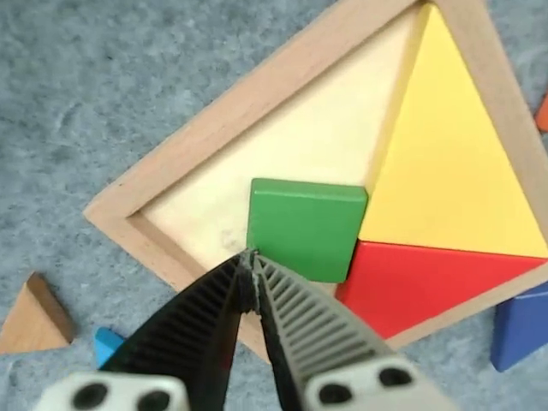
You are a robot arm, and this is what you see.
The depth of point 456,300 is 14 centimeters.
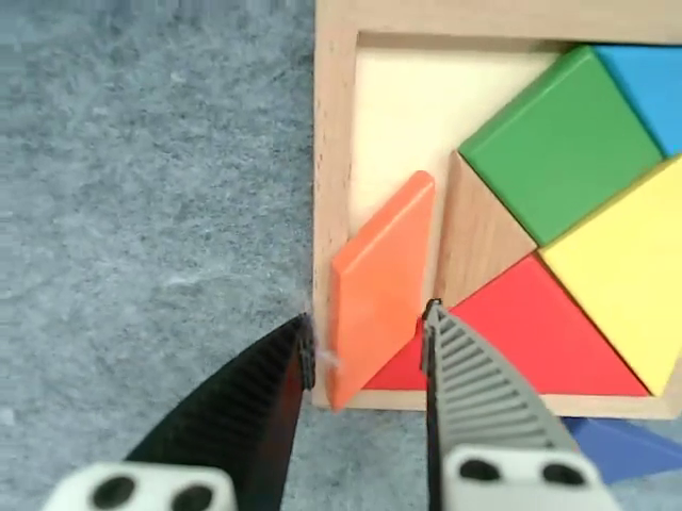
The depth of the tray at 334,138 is 12 centimeters.
